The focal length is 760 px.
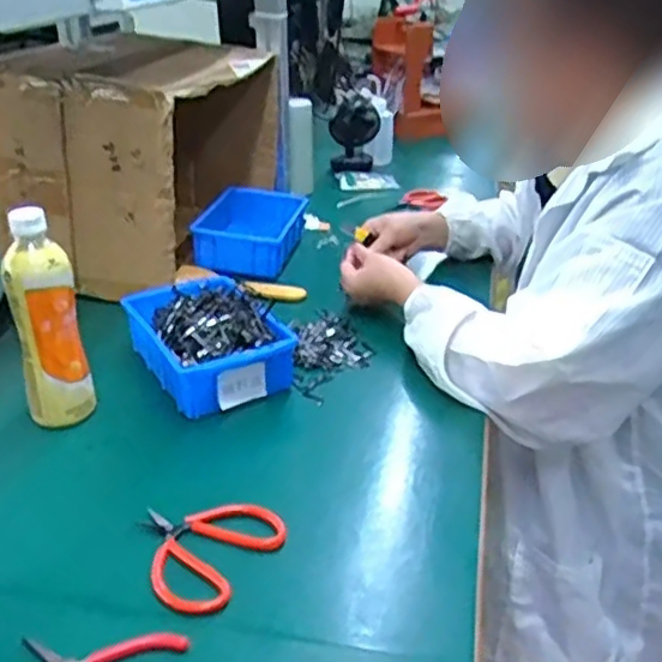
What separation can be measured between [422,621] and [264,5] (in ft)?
3.40

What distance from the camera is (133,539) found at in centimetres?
63.7

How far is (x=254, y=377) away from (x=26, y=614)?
321mm

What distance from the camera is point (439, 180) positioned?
2.08 m

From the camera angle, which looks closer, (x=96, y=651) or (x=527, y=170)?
(x=96, y=651)

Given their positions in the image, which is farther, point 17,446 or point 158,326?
point 158,326

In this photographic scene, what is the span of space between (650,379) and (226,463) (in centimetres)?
43.0

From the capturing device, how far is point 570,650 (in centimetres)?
89.9

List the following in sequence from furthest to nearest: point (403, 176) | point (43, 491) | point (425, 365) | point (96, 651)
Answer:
point (403, 176)
point (425, 365)
point (43, 491)
point (96, 651)

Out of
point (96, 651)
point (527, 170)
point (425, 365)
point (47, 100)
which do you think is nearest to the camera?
point (96, 651)

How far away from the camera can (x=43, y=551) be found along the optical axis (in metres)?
0.64

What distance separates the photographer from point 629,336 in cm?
71.5

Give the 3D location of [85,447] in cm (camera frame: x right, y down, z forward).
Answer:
(-24.4, 11.6, 76.7)

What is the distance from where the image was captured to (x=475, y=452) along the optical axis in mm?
756

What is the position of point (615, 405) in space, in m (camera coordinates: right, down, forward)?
(0.294, 0.077, 0.781)

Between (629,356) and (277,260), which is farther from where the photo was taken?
(277,260)

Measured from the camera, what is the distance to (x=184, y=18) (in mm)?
1370

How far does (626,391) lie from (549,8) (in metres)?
0.60

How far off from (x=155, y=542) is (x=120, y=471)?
0.394 ft

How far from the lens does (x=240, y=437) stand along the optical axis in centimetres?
78.4

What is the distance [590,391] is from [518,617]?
0.33 meters

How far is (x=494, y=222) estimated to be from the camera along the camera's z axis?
3.786 feet

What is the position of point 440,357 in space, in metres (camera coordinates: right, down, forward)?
(0.119, 0.029, 0.822)
